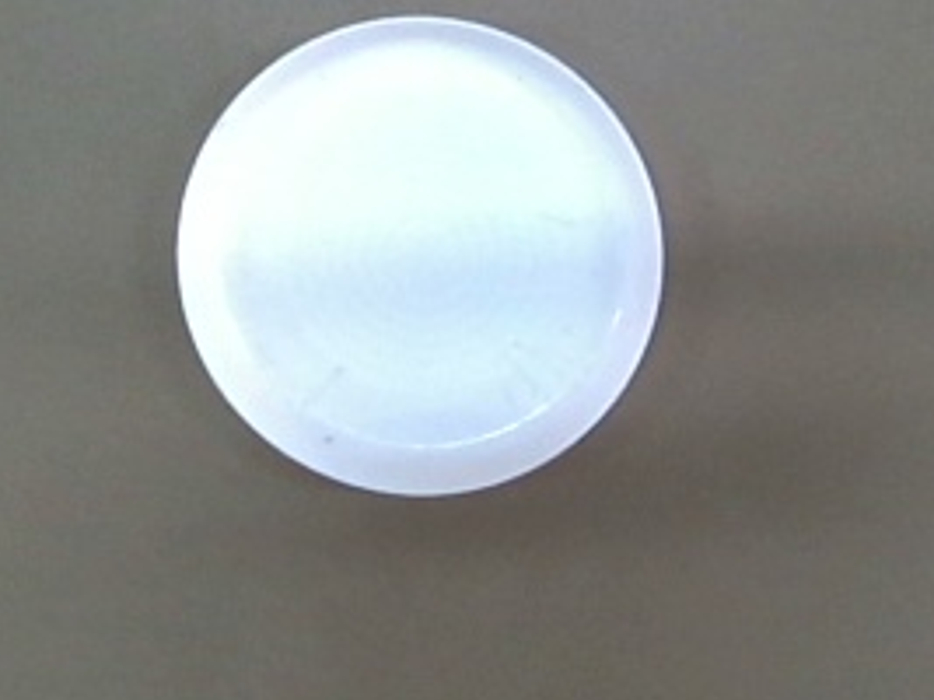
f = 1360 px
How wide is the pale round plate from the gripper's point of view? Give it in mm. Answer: ~186 mm.
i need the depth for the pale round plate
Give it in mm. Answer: ~534 mm.
